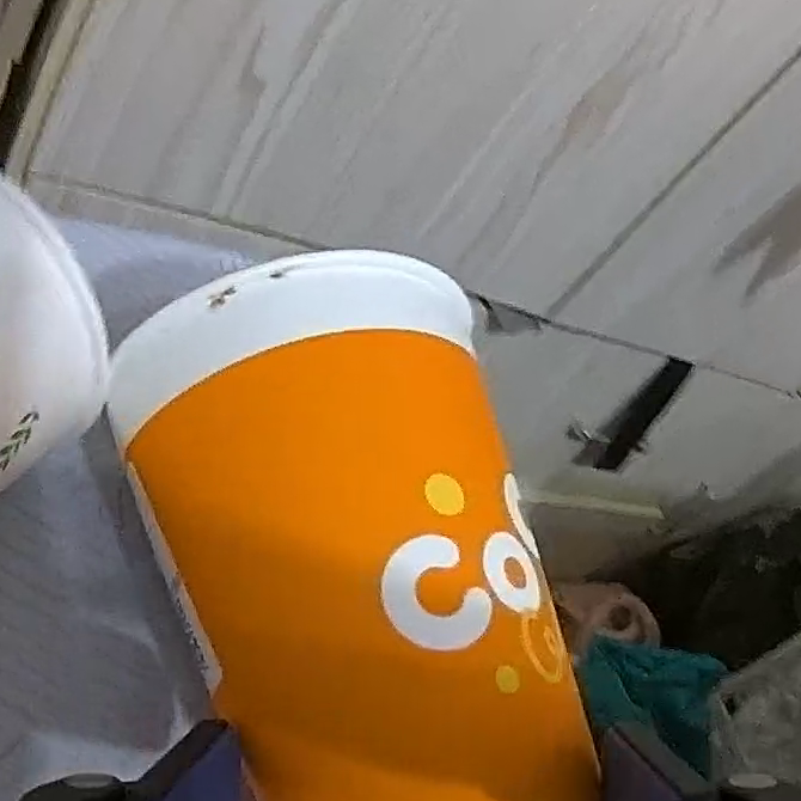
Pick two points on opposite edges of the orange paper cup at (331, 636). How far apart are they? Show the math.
Actual size ≈ 6.3 cm
Endpoints: (206, 672), (544, 576)
Size in the image = sqrt((544 - 206)^2 + (672 - 576)^2) = 351 px
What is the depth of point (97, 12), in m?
0.346
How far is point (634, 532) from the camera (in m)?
0.992
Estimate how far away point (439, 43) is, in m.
0.408
